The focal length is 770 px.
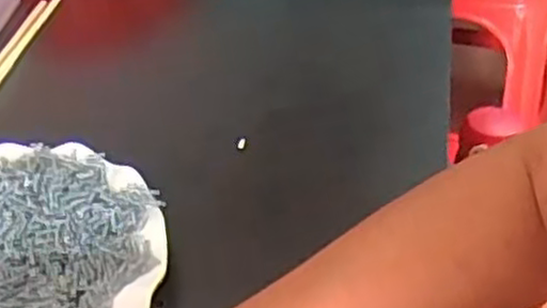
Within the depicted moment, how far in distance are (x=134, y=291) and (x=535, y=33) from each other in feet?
3.583

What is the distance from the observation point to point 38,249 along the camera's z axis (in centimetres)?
43.2

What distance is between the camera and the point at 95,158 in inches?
18.87

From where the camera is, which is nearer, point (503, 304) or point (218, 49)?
point (503, 304)

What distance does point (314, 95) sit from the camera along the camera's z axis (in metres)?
0.546

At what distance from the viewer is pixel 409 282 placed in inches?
13.97

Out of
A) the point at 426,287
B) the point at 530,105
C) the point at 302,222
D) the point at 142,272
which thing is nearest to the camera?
the point at 426,287

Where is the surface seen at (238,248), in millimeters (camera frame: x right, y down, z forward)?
(-22, 59, 483)

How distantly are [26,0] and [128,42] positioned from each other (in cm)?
10.2

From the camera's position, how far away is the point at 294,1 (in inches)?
27.26

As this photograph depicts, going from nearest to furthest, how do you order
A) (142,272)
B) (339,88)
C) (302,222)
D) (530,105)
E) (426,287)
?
(426,287) < (142,272) < (302,222) < (339,88) < (530,105)

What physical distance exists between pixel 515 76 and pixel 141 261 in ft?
3.519

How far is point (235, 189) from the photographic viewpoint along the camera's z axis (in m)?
0.501

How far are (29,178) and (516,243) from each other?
28.0 cm

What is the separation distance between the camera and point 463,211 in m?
0.379

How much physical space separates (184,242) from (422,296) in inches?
6.64

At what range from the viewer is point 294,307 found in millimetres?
345

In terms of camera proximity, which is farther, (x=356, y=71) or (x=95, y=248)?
(x=356, y=71)

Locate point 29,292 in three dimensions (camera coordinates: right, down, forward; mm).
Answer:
(-137, 78, 421)

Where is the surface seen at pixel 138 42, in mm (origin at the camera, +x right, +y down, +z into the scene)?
(-126, -104, 713)

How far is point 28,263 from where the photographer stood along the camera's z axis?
0.429 metres

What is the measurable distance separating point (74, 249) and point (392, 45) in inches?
11.03

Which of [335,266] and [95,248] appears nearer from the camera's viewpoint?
[335,266]
